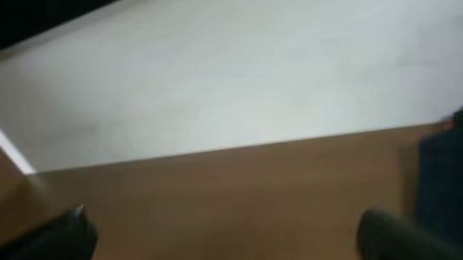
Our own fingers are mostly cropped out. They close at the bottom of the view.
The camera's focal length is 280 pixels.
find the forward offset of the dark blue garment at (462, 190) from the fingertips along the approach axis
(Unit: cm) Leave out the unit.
22.0
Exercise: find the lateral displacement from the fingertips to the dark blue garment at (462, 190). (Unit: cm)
right 28.6
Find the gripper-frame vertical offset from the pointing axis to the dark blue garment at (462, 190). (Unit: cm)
down 11.9
